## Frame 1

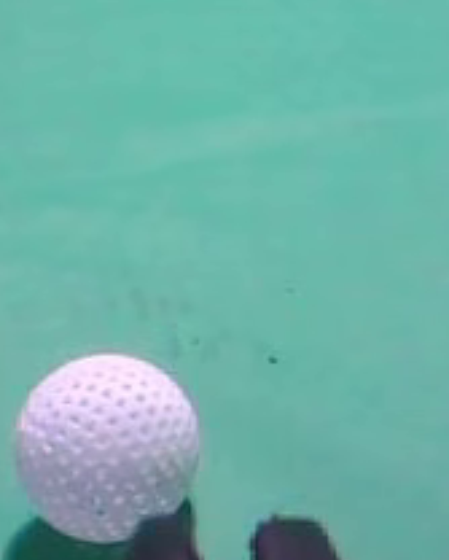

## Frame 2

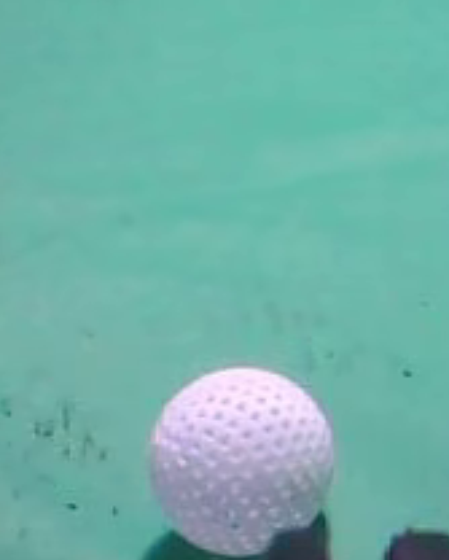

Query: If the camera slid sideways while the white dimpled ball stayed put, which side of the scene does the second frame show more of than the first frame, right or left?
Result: left
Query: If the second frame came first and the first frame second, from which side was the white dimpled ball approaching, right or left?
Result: right
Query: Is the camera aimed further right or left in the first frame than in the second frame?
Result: right
